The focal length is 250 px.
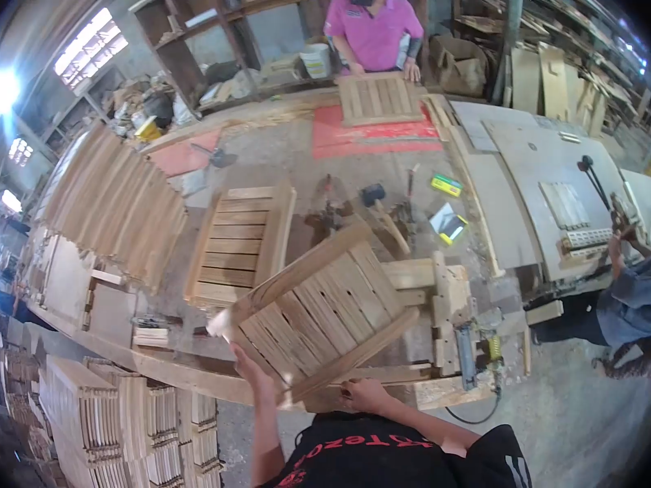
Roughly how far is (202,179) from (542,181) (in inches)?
66.02

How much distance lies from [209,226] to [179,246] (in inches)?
14.84

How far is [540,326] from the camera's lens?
1090 mm

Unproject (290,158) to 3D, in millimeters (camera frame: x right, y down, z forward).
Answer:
(-164, -407, 1143)

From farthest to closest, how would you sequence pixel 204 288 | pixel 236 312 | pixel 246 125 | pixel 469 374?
pixel 246 125 → pixel 204 288 → pixel 469 374 → pixel 236 312

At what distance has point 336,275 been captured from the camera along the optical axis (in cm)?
56.5

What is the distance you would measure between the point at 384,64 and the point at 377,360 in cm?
140.5

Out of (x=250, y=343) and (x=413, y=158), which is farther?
(x=413, y=158)

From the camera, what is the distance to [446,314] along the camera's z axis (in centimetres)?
70.6

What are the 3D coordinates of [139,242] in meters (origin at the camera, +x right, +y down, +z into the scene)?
(-0.791, -0.008, 0.854)

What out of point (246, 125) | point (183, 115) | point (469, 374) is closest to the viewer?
point (469, 374)

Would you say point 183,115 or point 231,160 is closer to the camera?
point 231,160

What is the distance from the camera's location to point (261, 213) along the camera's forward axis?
786 millimetres

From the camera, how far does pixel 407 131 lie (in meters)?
1.111

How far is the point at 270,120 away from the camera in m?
1.338

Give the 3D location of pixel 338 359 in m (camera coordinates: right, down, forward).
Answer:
(0.033, 0.282, 0.569)

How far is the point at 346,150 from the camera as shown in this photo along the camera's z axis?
1.138 meters

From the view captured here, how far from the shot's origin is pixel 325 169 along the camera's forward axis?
3.587ft

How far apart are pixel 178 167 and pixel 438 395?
1697mm

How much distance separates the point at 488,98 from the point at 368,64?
2319 millimetres

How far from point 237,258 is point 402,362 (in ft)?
2.008

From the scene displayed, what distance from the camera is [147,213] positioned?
2.859 ft

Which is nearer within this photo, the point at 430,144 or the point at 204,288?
the point at 204,288
